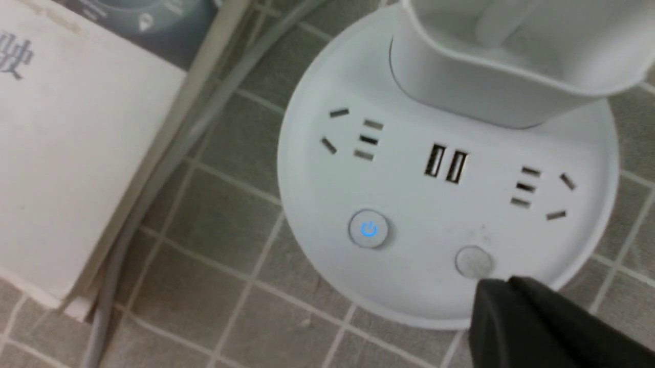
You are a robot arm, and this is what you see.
Depth of the plain grey button at x=473, y=261 from the viewer? -> 17.8 centimeters
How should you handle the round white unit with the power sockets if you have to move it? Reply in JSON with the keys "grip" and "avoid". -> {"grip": "hold the outer body firmly and keep it level", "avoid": "poking anything into the socket slots or pulling on a cable"}
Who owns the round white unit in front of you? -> I can't tell who owns it from this photo.
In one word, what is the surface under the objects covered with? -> Tiles
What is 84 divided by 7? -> It's 12.
